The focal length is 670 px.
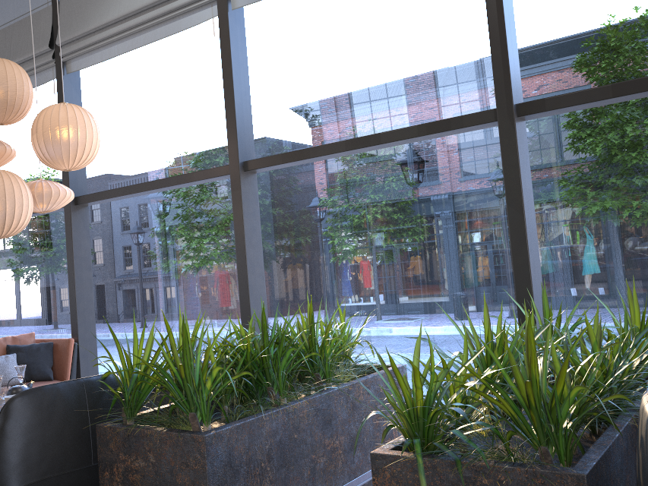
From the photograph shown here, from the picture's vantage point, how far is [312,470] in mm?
3348

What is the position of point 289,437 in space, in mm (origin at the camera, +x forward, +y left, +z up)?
(3216, 167, -924)

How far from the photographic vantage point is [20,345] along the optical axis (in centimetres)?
608

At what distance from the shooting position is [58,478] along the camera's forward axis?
10.2ft

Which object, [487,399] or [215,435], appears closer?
[487,399]

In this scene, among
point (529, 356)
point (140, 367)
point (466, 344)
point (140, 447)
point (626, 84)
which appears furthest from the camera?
point (626, 84)

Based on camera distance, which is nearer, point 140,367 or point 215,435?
point 215,435

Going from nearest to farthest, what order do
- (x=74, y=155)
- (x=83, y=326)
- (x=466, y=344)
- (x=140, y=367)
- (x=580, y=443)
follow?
1. (x=580, y=443)
2. (x=466, y=344)
3. (x=140, y=367)
4. (x=74, y=155)
5. (x=83, y=326)

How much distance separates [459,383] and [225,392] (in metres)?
1.26

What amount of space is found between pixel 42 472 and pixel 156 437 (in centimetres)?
62

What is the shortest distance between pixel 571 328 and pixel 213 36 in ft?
11.1

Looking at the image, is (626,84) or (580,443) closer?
(580,443)

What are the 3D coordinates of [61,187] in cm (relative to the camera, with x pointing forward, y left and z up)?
(494, 195, 42)

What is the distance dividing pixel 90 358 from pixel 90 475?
3.15 metres

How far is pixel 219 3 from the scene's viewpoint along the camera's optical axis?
201 inches

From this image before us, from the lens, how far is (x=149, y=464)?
2.94m

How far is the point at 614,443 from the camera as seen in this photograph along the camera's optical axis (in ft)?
7.43

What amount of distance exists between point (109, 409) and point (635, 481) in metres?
2.34

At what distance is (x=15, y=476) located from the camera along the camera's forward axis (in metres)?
3.00

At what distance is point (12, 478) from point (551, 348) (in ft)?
7.79

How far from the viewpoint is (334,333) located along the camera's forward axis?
431 cm

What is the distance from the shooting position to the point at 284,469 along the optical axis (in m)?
3.16

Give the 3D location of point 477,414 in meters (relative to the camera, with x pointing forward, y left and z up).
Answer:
(2.55, -0.57, -0.64)
